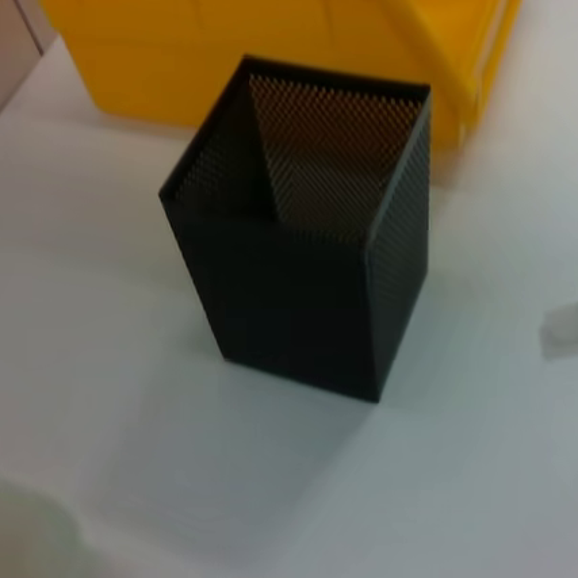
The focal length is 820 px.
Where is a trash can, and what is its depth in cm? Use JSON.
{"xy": [294, 199], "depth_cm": 35.9}
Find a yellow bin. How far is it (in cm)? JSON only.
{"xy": [159, 38], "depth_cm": 38.9}
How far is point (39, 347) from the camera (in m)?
0.383
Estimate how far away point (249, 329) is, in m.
0.327
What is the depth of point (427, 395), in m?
0.339
